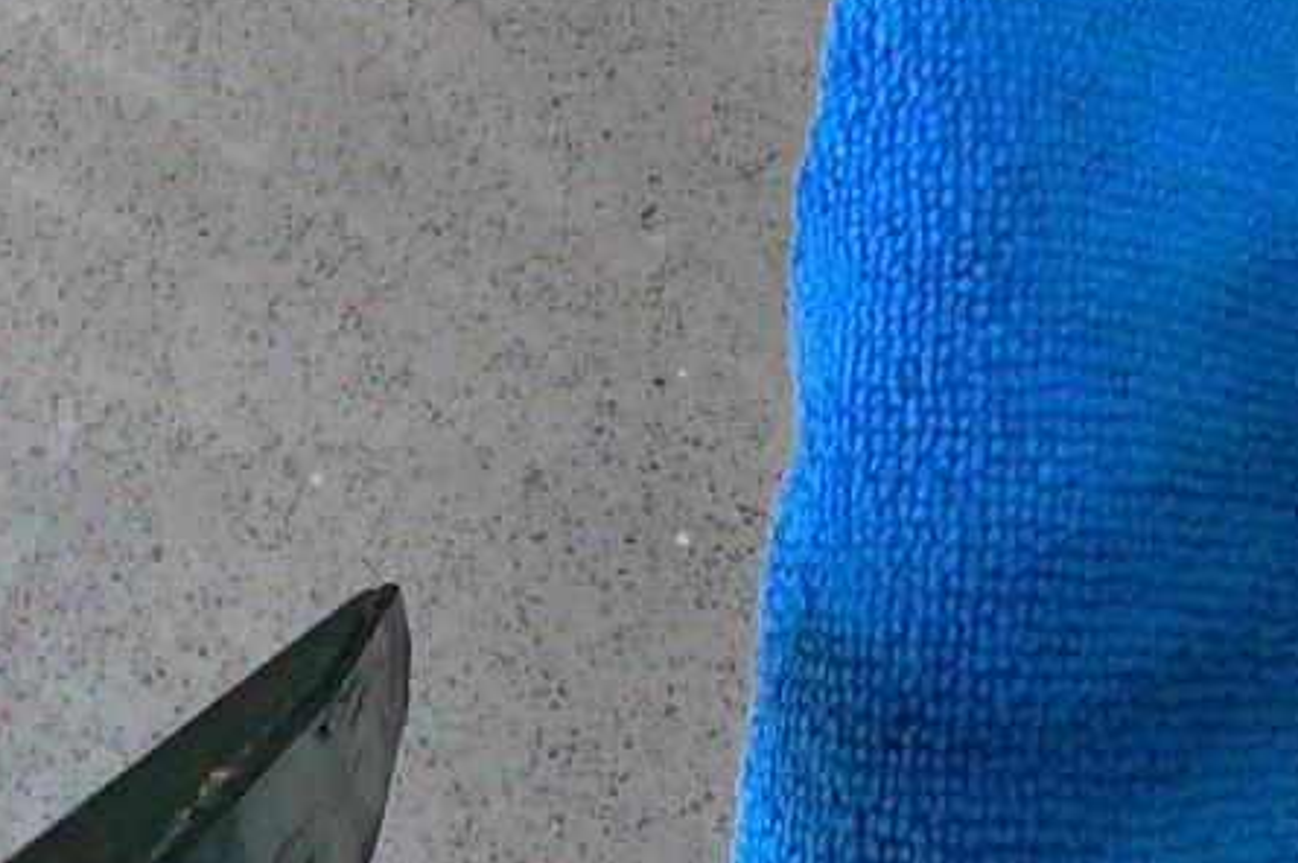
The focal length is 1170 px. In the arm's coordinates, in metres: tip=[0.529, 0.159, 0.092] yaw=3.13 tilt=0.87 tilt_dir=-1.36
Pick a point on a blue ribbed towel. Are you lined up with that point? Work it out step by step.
Blue ribbed towel: at (1182, 345)
Going straight down, the gripper lands at: (858, 638)
Error right in the image ≈ 0.030 m
Error up in the image ≈ 0.027 m
Image right, in the arm's axes = (cos(yaw), sin(yaw)) = (cos(3.13), sin(3.13)) = (-1.000, 0.012)
Image up, in the arm's axes = (-sin(yaw), cos(yaw)) = (-0.012, -1.000)
Move = error right × image right + error up × image up = 0.030 × (-1.000, 0.012) + 0.027 × (-0.012, -1.000) = (-0.030, -0.027) m
New position = tip + move = (0.529, 0.159) + (-0.030, -0.027) = (0.499, 0.132) m
Distance to move = √((-0.030)² + (-0.027)²) = 0.040 m
Lined up (within 0.02 m)? 0.040 ≥ 0.02, so no
